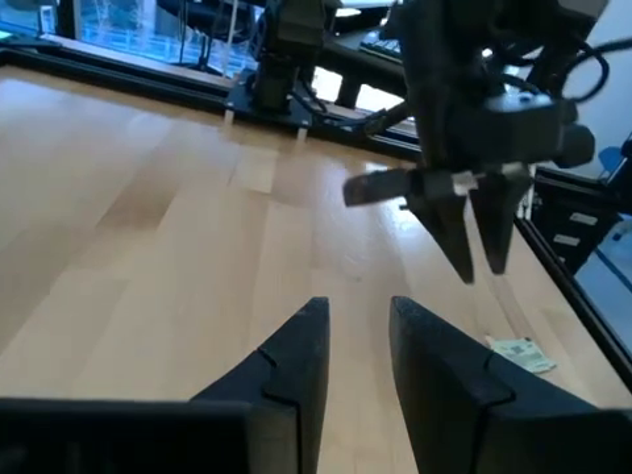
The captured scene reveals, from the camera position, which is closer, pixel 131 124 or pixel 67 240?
pixel 67 240

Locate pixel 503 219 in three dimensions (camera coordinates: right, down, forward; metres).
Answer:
(0.142, -0.013, 0.326)

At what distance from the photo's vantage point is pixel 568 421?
0.04 m

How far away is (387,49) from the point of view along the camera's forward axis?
91.7 cm

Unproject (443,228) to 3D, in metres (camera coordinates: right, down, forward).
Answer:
(0.093, -0.006, 0.317)

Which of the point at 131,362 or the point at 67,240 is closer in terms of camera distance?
the point at 131,362

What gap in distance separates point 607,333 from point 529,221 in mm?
203

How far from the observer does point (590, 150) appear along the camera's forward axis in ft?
1.04

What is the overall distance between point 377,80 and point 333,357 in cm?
74.0

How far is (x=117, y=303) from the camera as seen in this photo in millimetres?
298

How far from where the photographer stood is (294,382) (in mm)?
63

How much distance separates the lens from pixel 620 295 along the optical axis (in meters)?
2.15

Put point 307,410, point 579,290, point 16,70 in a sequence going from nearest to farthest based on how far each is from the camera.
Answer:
point 307,410 → point 579,290 → point 16,70

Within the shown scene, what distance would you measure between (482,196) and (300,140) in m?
0.34

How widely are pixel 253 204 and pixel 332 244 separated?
0.309 ft

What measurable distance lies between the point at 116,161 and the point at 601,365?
1.682ft

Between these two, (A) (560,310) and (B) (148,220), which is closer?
(B) (148,220)

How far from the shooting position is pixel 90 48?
652 millimetres

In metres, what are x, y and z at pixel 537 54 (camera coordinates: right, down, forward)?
(0.140, -0.115, 0.271)

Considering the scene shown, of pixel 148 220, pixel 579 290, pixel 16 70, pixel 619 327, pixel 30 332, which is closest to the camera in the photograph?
pixel 30 332

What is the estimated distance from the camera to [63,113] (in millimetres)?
504

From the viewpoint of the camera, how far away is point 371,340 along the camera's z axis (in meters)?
0.34

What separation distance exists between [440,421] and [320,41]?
0.57 metres
